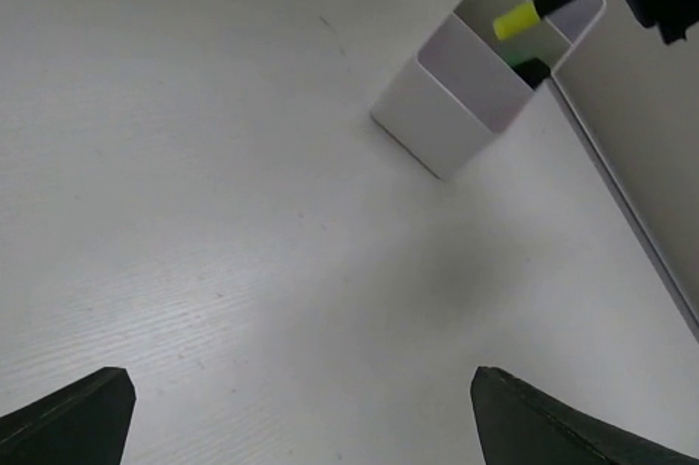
Input: Say whether the arm needs to shift left or right to align with the yellow-ended highlighter located at x=545, y=3.
Output: The yellow-ended highlighter located at x=545, y=3 is positioned to the gripper's right.
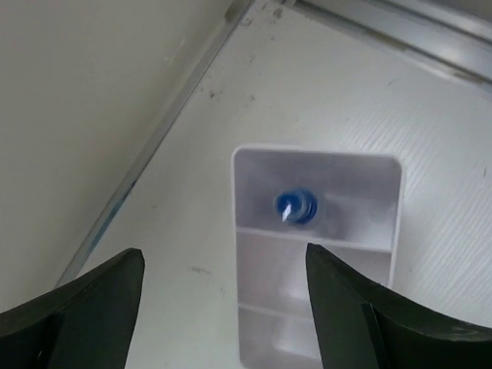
Input: Say whether the arm needs to shift left or right to align with the blue-capped bottle located at x=297, y=206.
Output: The blue-capped bottle located at x=297, y=206 is positioned to the gripper's right.
